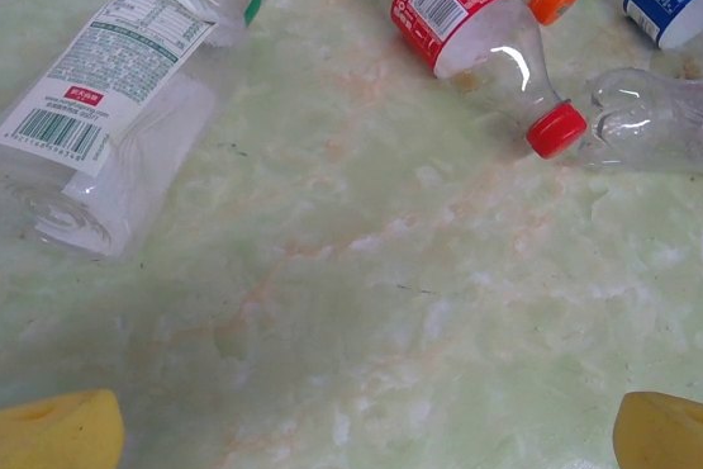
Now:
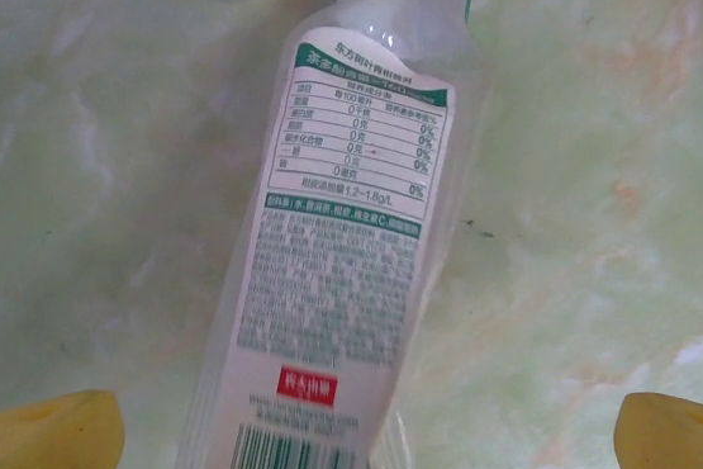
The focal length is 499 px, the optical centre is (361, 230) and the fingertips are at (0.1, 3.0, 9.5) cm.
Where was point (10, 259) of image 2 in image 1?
out of view
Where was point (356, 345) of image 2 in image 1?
[120, 86]
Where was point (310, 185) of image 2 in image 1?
[120, 22]
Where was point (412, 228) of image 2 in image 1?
[172, 57]
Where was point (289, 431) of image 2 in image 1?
[64, 113]
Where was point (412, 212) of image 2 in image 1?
[174, 51]
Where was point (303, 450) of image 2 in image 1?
[69, 122]
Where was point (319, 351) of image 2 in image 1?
[97, 83]
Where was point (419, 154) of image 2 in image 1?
[188, 32]
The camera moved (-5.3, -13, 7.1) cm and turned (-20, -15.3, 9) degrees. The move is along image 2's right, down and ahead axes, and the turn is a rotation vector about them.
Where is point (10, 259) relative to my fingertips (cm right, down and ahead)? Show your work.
In image 1: out of view, so can't triangulate
Estimated depth ≈ 19.7 cm
Right of the camera ≈ -14.0 cm
Down from the camera ≈ 1.2 cm
From the fingertips = (right, down, depth) − fingertips = (-14.0, 1.2, 19.7) − (0.1, 3.0, 9.5) = (-14.1, -1.8, 10.2) cm
Is that point where the fingertips would close? no
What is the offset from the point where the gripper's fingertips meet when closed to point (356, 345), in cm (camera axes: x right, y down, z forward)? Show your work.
In image 1: (120, 86)
Lens distortion: small
Corrected for the turn = (120, 86) rotated by (20, 15.3, -9) degrees = (211, -71)
Parallax in y = -71 − 345 = -416 px
Pixels from centre = -71 − 230 = -301 px
Depth = (focal length × move down − pixels from centre × move ahead) ÷ parallax = (499 × (-13) − (-301) × 7.1) ÷ (-416) = (-6487 − (-2137.1)) ÷ (-416) = -4349.9 ÷ (-416) = 10.5 cm
Right of the camera = (x − centre x) × depth ÷ focal length = (356 − 361) × 10.5 ÷ 499 = -0.1 cm
Down from the camera = (y − centre y) × depth ÷ focal length = (345 − 230) × 10.5 ÷ 499 = 2.4 cm
From the fingertips = (right, down, depth) − fingertips = (-0.1, 2.4, 10.5) − (0.1, 3.0, 9.5) = (-0.2, -0.6, 1.0) cm
Is that point where the fingertips would close? maybe
